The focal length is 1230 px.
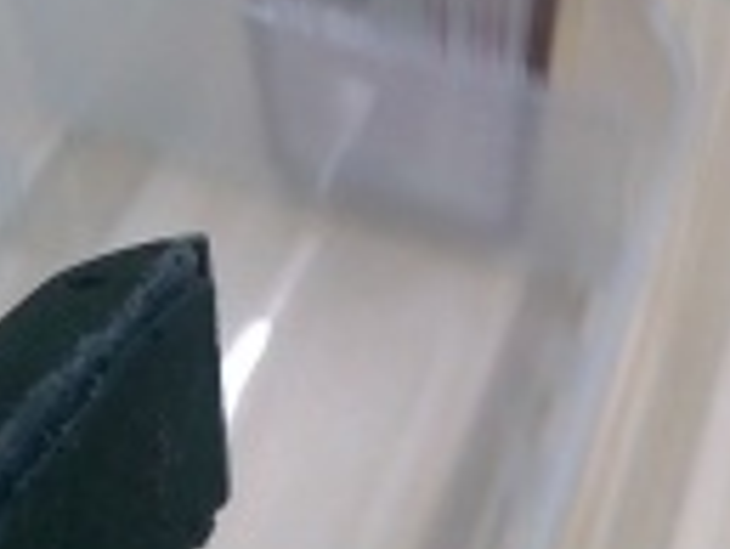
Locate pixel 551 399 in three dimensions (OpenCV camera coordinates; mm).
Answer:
(38, 25, 249)

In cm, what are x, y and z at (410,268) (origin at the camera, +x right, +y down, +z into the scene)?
(1.1, -0.1, 26.7)

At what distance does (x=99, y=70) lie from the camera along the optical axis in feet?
0.872

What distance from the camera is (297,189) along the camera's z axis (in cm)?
27.7

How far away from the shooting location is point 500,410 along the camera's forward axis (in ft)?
0.815

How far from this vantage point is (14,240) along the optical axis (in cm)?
27.3

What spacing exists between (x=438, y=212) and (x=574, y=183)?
38 millimetres

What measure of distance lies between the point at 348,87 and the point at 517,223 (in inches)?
1.79

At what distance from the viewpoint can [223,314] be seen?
26.3 centimetres

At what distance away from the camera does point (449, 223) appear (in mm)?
266

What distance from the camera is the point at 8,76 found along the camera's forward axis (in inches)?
10.59

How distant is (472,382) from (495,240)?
0.104 ft

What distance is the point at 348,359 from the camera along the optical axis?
10.08 inches

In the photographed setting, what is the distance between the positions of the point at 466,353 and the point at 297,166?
5.4cm

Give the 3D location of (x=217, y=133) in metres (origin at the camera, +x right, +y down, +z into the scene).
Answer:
(-0.030, -0.030, 0.268)

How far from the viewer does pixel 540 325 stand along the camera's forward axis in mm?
258

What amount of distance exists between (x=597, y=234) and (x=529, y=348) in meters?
0.028

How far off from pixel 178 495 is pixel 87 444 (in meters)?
0.014
